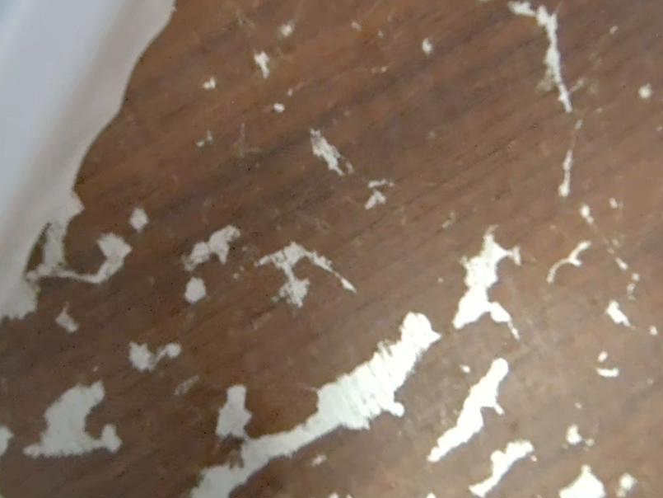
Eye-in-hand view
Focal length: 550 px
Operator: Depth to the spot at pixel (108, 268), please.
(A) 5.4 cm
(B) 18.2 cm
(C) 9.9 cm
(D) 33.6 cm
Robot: (C) 9.9 cm
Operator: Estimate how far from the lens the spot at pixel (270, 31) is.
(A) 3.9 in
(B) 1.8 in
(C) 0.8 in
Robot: (A) 3.9 in
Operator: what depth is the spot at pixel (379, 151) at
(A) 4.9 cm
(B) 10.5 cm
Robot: (B) 10.5 cm
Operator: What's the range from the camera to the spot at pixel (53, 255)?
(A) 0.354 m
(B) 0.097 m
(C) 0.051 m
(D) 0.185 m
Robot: (B) 0.097 m
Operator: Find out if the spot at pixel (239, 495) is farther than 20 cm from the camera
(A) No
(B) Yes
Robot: (A) No
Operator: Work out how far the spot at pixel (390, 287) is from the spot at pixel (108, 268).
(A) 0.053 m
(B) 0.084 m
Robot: (A) 0.053 m
